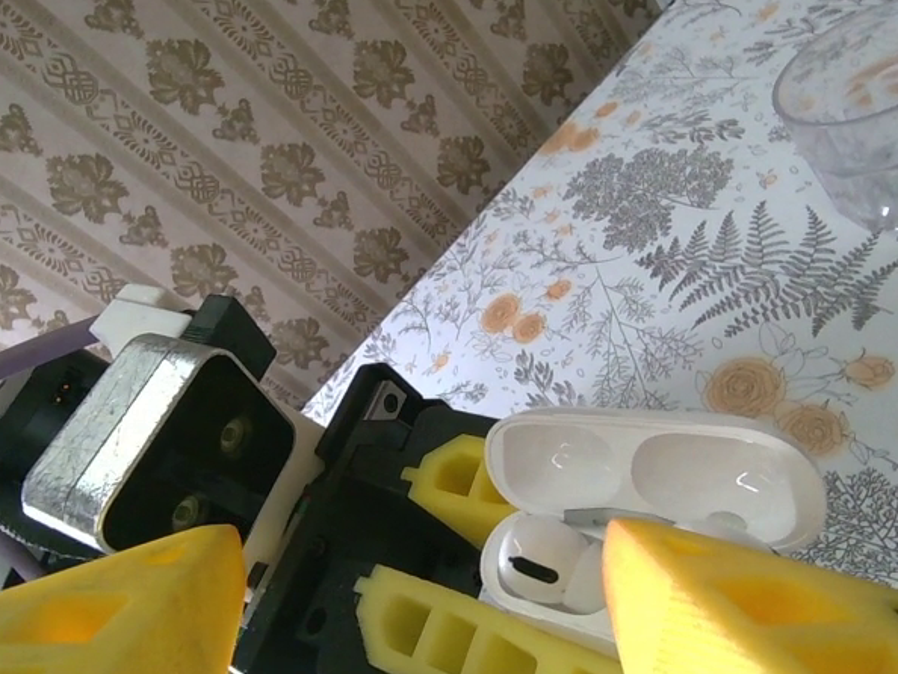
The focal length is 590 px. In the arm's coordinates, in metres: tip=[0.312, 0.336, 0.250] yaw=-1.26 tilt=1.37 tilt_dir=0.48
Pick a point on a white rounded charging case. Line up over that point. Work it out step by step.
White rounded charging case: pixel (593, 466)
Going straight down, the gripper lands at: (523, 610)
Gap right in the picture ≈ 0.023 m
Gap up in the picture ≈ 0.018 m
Picture right, in the arm's axes = (cos(yaw), sin(yaw)) = (cos(-1.26), sin(-1.26)) = (0.306, -0.952)
Picture up, in the arm's axes = (-sin(yaw), cos(yaw)) = (0.952, 0.306)
Move = gap right × picture right + gap up × picture up = 0.023 × (0.306, -0.952) + 0.018 × (0.952, 0.306) = (0.024, -0.016) m
Target = tip + move = (0.312, 0.336) + (0.024, -0.016) = (0.336, 0.320) m
Length of the move = √(0.024² + (-0.016)²) = 0.029 m
Lined up to begin with (within 0.02 m)? 0.029 ≥ 0.02, so no
